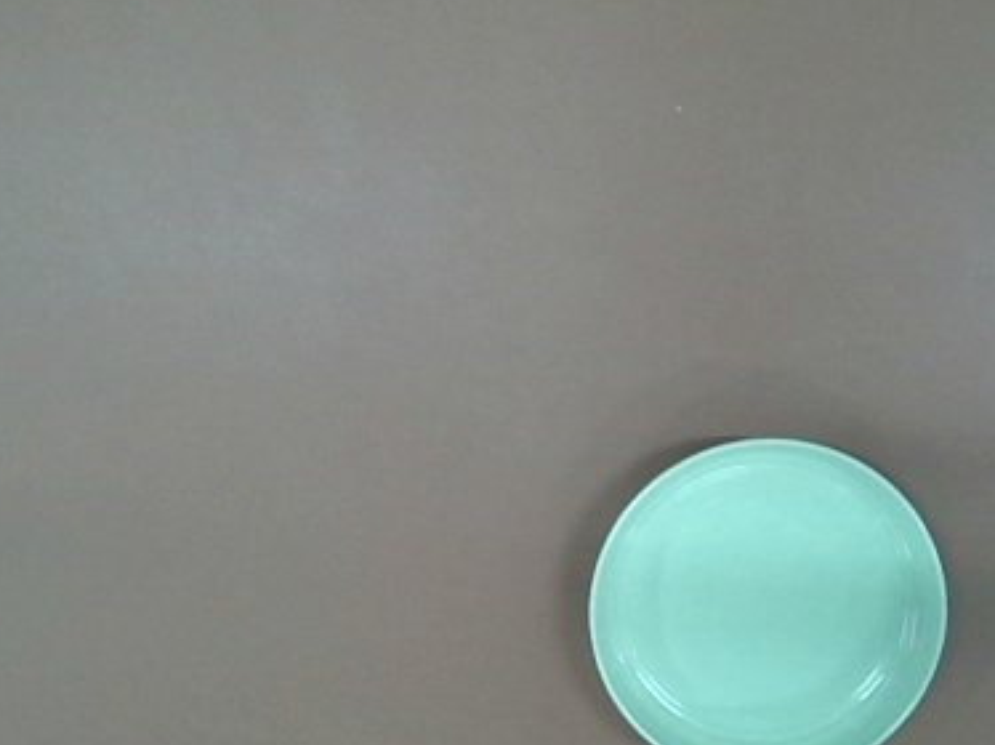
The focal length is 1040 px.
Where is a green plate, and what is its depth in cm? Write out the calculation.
Position in the image: (770, 605)
Opposite edges: (591, 611), (945, 611)
Size in pixels = 945 − 591 = 354 px
Real size ≈ 19.9 cm
Distance = focal length × real size / size in pixels = 1040 × 19.9 / 354 = 58.5 cm
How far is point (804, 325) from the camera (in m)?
0.591
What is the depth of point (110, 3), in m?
0.583
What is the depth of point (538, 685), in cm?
61.7
